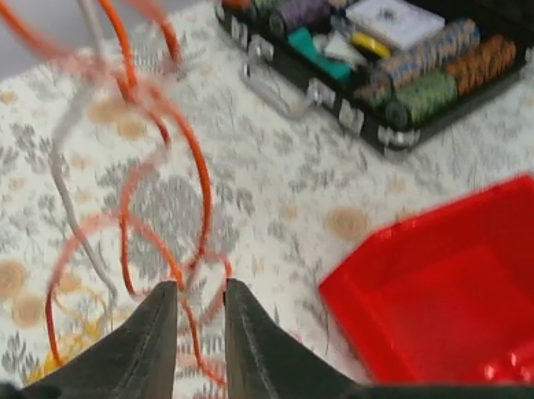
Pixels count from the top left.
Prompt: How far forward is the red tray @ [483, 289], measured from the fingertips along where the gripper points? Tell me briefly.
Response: Roughly 160 mm ahead of the tips.

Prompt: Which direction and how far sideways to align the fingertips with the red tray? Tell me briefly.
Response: Just about 228 mm to the right.

